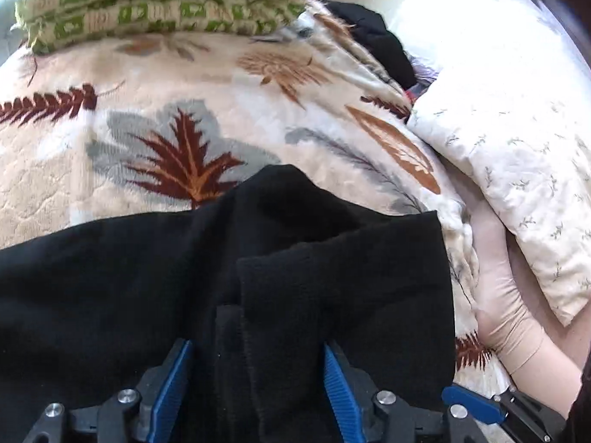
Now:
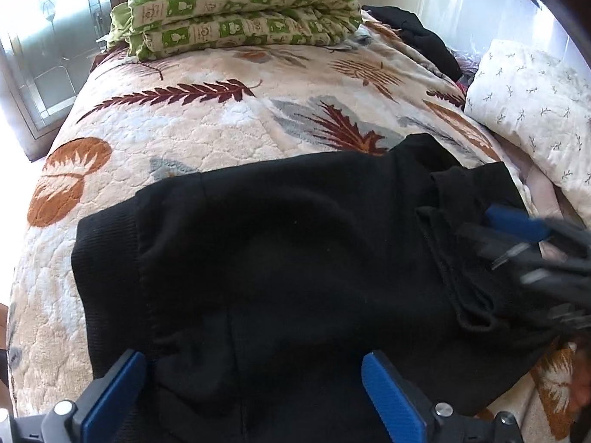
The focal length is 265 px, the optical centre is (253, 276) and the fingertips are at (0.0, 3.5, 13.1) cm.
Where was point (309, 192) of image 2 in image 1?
[23, 308]
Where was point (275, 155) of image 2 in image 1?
[57, 209]
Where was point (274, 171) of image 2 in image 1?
out of view
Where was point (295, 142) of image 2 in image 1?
[92, 186]
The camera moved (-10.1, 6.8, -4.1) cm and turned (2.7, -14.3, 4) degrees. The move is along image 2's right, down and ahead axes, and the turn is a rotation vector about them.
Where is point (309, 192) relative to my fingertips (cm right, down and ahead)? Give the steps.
Match in image 1: (23, 308)
Lens distortion: too large to triangulate
Estimated depth ≈ 13.7 cm
Right of the camera ≈ 3.0 cm
Down from the camera ≈ -4.5 cm
From the fingertips = (right, down, depth) - fingertips = (3.0, -4.5, 13.7) - (0.0, 3.5, 13.1) = (3.0, -8.0, 0.6) cm
Between the fingers? no
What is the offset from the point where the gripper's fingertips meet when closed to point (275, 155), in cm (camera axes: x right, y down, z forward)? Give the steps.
Match in image 1: (57, 209)
Lens distortion: too large to triangulate
Estimated depth ≈ 18.8 cm
Right of the camera ≈ 1.7 cm
Down from the camera ≈ -9.3 cm
From the fingertips = (right, down, depth) - fingertips = (1.7, -9.3, 18.8) - (0.0, 3.5, 13.1) = (1.7, -12.8, 5.7) cm
Between the fingers? no
